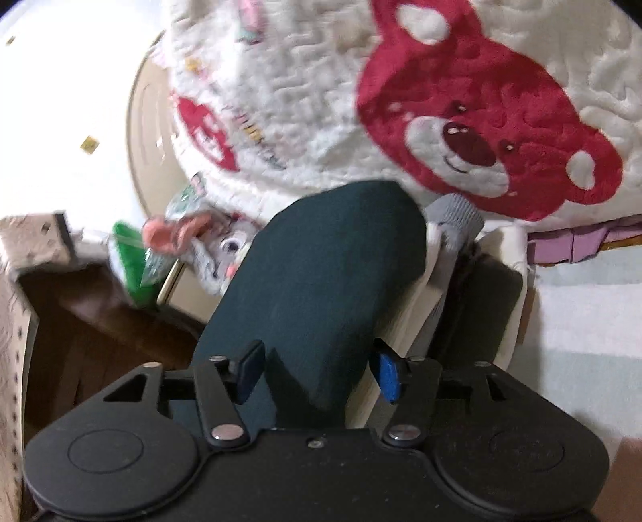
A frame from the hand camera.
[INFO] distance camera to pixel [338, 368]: 11.6 centimeters
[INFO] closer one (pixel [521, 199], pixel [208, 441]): pixel [208, 441]
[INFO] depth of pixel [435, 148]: 24.2 centimeters
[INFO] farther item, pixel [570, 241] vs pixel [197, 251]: pixel [197, 251]
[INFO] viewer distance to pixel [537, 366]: 21.0 centimeters
